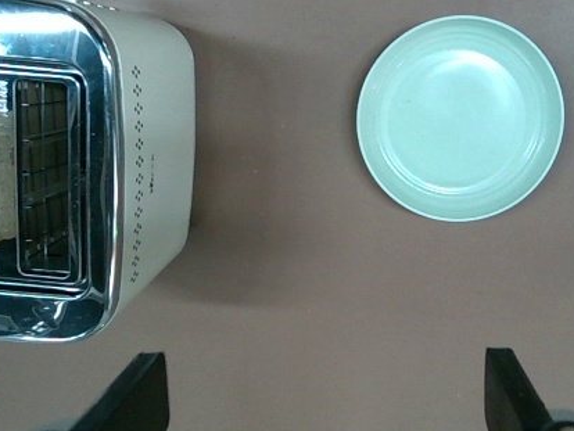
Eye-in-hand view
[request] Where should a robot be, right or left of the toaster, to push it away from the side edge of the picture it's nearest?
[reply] left
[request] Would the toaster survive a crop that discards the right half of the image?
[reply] yes
